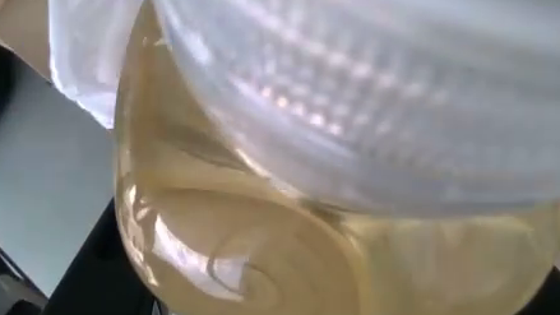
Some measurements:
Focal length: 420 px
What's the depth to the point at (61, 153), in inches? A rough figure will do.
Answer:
65 in
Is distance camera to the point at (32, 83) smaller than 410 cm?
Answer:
yes
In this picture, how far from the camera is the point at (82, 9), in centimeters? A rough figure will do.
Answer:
44 cm
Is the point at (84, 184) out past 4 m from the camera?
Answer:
no
